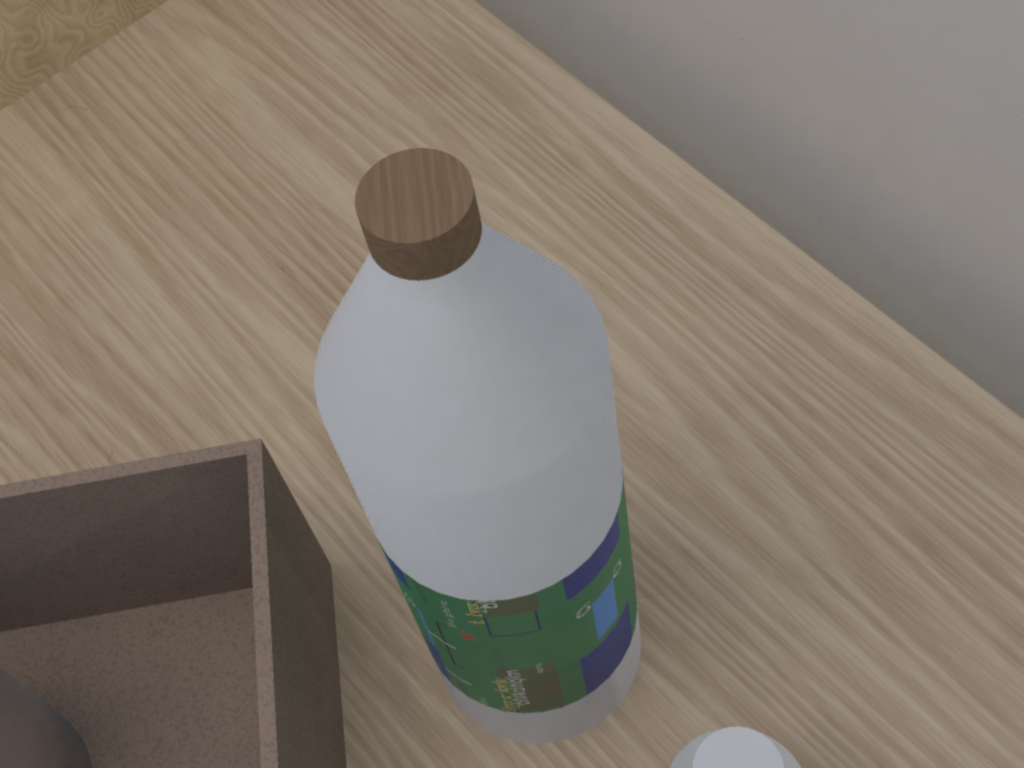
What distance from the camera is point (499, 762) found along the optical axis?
0.596 m

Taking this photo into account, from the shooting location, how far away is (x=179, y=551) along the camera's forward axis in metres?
0.607

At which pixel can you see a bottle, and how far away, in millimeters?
[485,453], 394 millimeters

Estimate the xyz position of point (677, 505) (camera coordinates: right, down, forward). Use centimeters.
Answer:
(7.5, 5.5, 64.7)

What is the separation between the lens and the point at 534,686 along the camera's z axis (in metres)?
0.538

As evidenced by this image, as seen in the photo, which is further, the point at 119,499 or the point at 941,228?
the point at 941,228

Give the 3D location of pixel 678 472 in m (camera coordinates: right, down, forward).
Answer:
(0.076, 0.040, 0.655)

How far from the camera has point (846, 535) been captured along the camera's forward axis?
630mm

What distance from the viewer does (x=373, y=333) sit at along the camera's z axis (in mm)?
383

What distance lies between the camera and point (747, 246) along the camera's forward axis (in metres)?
0.715

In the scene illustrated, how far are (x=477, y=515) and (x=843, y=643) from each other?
0.254m

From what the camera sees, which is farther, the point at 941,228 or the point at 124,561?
the point at 941,228

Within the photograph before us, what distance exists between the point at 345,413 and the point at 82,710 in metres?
0.295

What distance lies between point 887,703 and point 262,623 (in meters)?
0.260

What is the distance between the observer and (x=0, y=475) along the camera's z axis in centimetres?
69.7

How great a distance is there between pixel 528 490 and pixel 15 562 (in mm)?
286

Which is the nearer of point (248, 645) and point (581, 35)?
point (248, 645)

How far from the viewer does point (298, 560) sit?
1.900 ft
